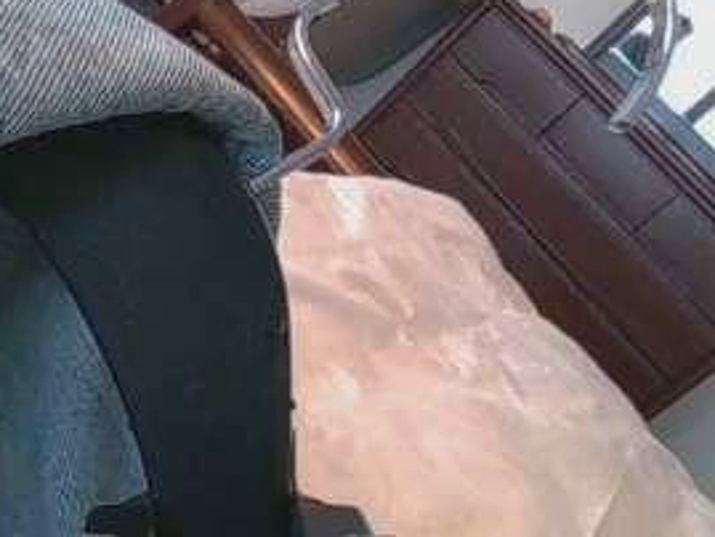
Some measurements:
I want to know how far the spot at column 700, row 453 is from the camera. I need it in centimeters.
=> 326.1 cm
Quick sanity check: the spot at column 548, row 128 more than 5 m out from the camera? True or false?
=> false
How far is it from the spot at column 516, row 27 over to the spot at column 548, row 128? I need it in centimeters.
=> 28.7 cm
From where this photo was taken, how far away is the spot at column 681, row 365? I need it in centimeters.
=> 282.2 cm
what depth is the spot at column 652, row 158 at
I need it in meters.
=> 2.837 m
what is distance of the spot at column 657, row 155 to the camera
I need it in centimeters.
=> 283.5 cm
